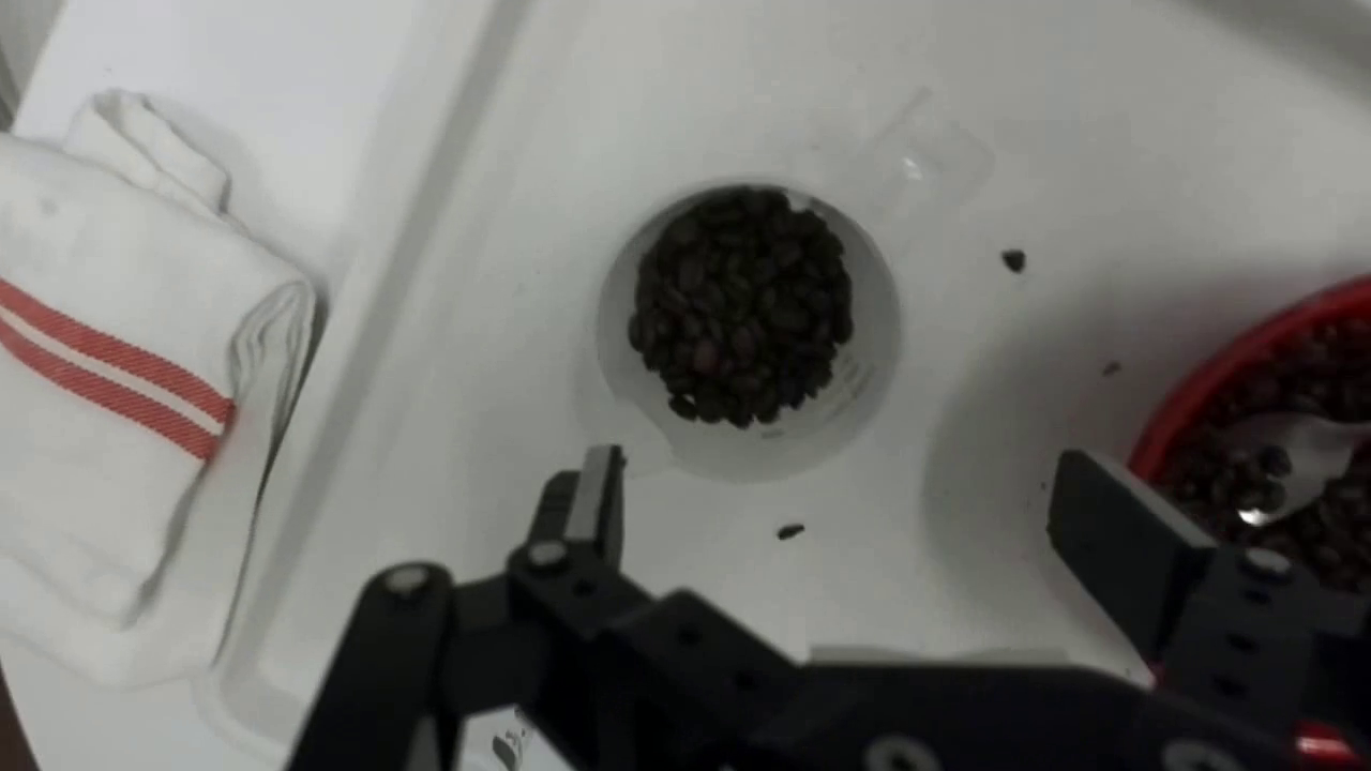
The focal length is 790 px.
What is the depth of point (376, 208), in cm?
27.0
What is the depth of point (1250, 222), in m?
0.261
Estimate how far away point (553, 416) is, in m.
0.309
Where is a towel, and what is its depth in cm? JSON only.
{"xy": [154, 308], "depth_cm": 27.4}
